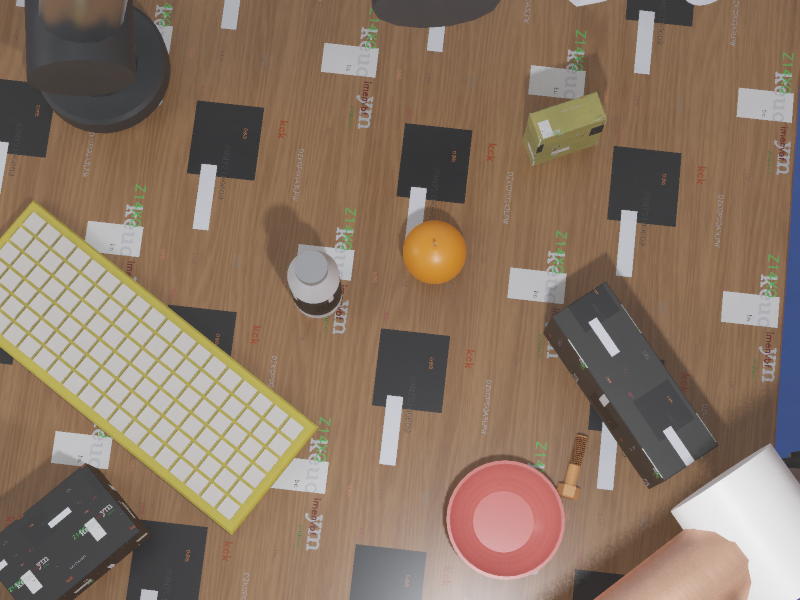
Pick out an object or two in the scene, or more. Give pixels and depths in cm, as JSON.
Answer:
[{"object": "bowl", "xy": [505, 520], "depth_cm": 153.3}, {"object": "keyboard", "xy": [142, 371], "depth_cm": 154.6}]

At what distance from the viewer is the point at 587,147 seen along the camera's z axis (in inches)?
63.18

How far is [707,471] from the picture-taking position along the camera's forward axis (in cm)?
154.6

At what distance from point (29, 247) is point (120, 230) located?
89 millimetres

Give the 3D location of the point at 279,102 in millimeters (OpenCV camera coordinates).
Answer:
(-120, -197, 1615)

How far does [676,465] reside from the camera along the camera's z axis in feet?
4.771

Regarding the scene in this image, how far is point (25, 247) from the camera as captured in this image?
1572mm

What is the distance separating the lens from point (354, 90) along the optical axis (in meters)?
1.617

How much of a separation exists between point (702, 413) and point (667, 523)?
111 mm

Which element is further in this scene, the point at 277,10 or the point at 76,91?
the point at 277,10

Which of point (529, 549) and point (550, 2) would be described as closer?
point (529, 549)

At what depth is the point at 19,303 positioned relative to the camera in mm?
1558

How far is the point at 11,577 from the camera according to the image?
145.6 centimetres

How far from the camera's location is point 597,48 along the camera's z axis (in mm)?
1626

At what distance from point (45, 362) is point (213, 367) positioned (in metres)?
0.161

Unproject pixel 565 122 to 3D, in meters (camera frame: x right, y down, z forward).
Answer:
(0.155, -0.167, 1.520)

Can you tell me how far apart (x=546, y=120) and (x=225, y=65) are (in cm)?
33.5

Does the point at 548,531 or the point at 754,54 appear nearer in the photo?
the point at 548,531
